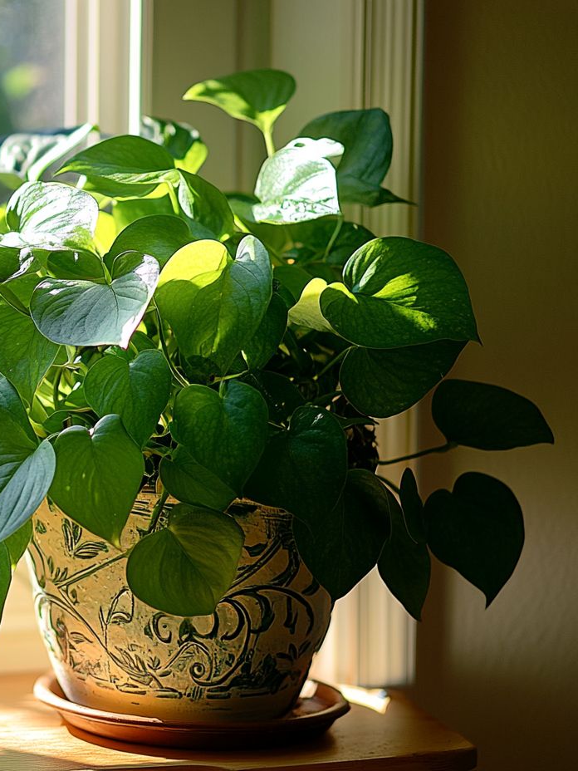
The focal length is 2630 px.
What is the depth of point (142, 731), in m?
1.672
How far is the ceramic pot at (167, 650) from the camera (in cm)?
165.1
